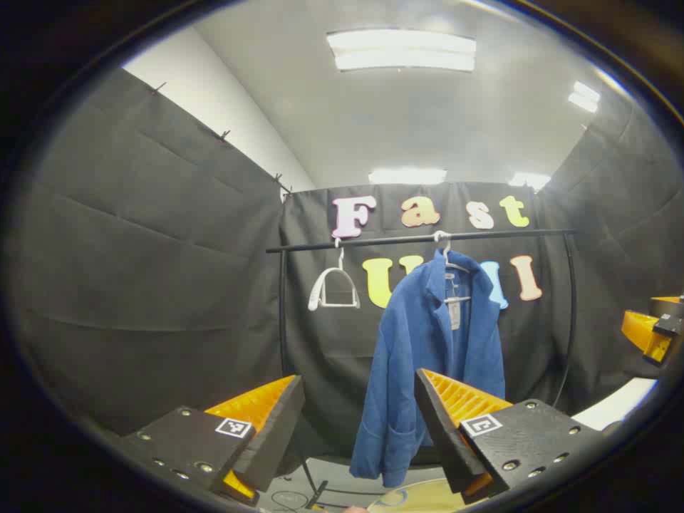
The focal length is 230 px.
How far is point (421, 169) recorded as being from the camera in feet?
8.634

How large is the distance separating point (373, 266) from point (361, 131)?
1827 mm

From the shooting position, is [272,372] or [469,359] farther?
[272,372]

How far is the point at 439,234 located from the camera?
56.7 centimetres

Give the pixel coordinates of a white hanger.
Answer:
[444,261]

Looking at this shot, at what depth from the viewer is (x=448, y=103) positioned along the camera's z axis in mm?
1500

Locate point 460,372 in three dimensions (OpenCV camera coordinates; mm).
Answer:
(311, 352, 471)

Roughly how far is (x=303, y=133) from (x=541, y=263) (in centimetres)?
263.2

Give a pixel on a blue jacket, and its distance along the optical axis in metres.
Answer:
(425, 342), 0.435 metres

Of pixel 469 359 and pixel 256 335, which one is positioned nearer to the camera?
pixel 469 359

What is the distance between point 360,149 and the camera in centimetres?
245.2

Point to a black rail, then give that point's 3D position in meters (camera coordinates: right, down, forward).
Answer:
[422, 239], at (0.213, -0.053, 0.580)

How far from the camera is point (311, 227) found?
1476 millimetres

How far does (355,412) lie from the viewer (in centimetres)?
96.5

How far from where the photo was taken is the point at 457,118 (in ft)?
5.431

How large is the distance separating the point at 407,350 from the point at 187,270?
866 millimetres

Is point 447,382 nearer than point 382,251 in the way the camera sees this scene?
Yes

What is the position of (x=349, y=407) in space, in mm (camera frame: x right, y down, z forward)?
(30, 931, 982)

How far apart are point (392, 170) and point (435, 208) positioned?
1.712m

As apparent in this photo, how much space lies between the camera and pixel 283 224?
1.504 meters
